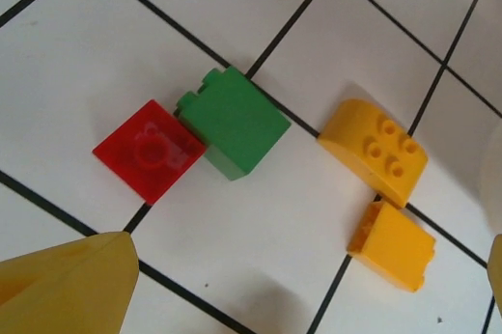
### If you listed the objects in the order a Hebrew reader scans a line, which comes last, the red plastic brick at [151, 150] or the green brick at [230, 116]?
the red plastic brick

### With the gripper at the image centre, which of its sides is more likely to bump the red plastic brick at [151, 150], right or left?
left

